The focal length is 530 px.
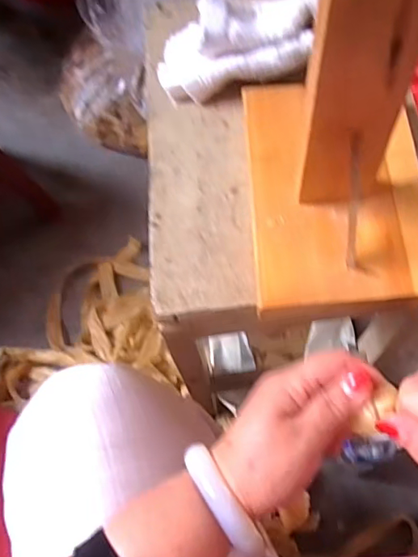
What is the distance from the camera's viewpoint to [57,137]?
105.4 cm

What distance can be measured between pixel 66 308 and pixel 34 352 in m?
0.098

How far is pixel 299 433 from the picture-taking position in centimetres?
29.1

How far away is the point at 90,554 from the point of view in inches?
11.31

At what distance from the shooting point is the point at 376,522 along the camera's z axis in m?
0.718

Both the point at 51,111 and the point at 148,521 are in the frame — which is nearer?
the point at 148,521

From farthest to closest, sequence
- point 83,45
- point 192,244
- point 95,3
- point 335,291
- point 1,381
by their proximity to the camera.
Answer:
point 83,45 → point 95,3 → point 1,381 → point 192,244 → point 335,291

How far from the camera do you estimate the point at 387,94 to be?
302 millimetres

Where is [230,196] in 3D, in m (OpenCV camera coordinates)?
(0.018, -0.070, 0.449)

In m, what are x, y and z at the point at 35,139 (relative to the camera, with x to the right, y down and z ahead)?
(-0.333, -0.268, 1.048)

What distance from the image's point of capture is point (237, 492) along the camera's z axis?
11.39 inches

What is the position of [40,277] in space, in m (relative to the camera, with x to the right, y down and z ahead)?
(-0.290, -0.001, 0.941)

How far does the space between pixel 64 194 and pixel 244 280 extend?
61.4cm

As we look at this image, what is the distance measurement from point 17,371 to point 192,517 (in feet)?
2.053

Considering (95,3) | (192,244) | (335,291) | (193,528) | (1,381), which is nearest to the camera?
(193,528)

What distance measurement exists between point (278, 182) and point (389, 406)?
19.8 centimetres

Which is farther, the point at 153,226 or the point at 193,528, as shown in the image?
the point at 153,226

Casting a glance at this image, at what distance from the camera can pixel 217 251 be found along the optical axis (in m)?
0.426

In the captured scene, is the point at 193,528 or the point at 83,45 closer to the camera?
the point at 193,528

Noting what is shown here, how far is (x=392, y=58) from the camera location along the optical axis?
27.8 cm

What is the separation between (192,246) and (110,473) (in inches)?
7.07

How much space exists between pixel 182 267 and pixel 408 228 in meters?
0.179

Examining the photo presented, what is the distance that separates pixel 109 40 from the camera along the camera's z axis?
970mm
